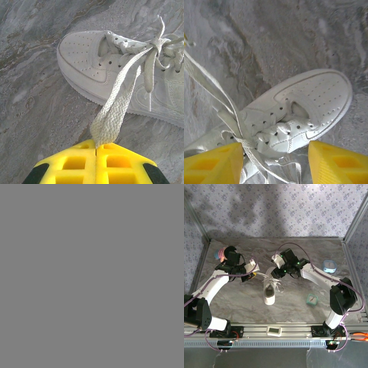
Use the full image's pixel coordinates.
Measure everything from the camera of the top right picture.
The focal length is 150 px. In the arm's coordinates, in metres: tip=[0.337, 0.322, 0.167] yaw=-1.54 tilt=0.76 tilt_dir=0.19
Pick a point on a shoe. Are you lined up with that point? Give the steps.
Shoe: at (315, 99)
Going straight down, the gripper lands at: (286, 144)
Error right in the image ~ 0.037 m
Error up in the image ~ 0.050 m
Image right, in the arm's axes = (cos(yaw), sin(yaw)) = (cos(-1.54), sin(-1.54)) = (0.031, -1.000)
Image up, in the arm's axes = (-sin(yaw), cos(yaw)) = (1.000, 0.031)
Move = error right * image right + error up * image up = 0.037 * (0.031, -1.000) + 0.050 * (1.000, 0.031) = (0.051, -0.035) m
New position = tip + move = (0.337, 0.322) + (0.051, -0.035) = (0.388, 0.287) m
Length of the move = sqrt(0.051**2 + (-0.035)**2) = 0.062 m
Lined up (within 0.02 m)? 0.062 >= 0.02, so no
